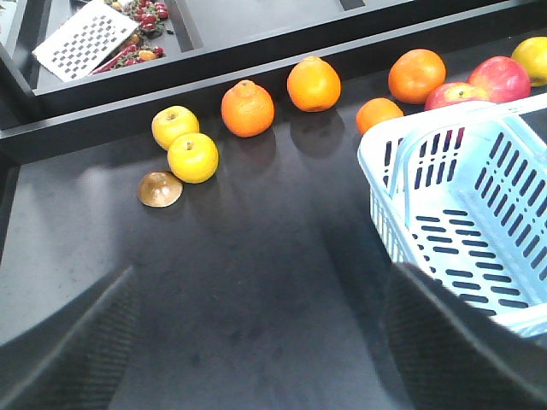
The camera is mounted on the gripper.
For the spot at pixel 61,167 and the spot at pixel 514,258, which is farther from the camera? The spot at pixel 61,167.
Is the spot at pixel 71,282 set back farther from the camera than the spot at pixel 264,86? No.
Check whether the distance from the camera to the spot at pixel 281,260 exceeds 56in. No.
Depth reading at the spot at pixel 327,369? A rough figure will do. 19in.
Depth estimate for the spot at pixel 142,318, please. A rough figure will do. 22in.
